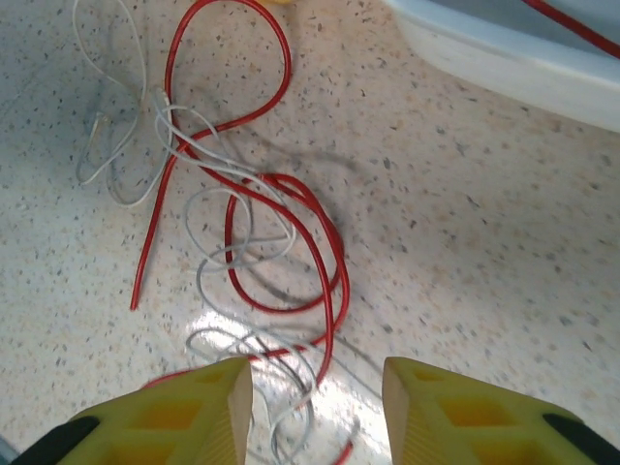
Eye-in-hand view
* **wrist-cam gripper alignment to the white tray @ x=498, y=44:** 5 cm right, then 7 cm up
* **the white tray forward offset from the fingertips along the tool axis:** 4 cm
